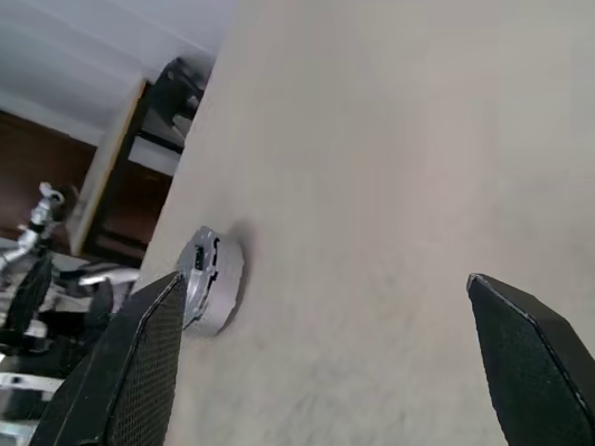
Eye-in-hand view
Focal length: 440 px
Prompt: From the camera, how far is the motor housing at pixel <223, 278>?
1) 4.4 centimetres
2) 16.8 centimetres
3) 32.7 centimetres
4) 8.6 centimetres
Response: 3

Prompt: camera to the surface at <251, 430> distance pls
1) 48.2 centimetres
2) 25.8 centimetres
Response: 2

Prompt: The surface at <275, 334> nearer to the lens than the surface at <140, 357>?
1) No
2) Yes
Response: 1

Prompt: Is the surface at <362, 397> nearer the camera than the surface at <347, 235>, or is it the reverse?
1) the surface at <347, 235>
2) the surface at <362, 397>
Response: 2

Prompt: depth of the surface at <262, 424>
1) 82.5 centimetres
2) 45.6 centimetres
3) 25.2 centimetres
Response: 3

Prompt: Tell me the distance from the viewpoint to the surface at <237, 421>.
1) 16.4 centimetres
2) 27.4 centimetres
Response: 2

